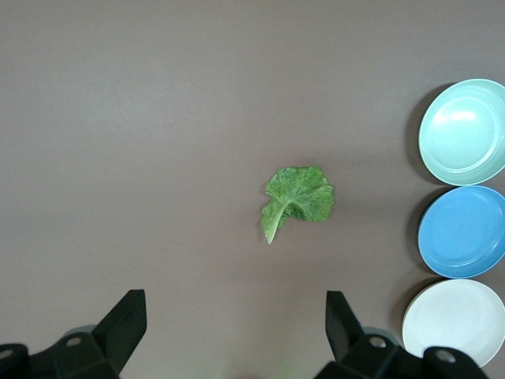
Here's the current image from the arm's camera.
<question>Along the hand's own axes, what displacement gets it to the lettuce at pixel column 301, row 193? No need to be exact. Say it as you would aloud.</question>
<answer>right by four inches; up by one inch; forward by seventeen inches</answer>
